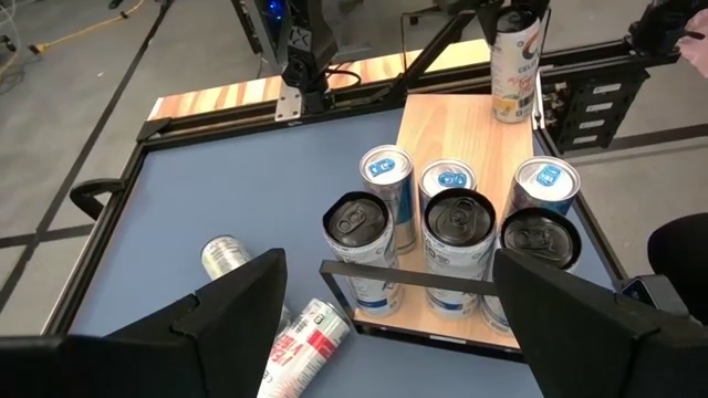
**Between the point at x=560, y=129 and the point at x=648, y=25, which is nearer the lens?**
the point at x=648, y=25

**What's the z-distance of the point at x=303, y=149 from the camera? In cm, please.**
66.5cm

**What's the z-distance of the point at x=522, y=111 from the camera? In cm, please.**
52.2cm

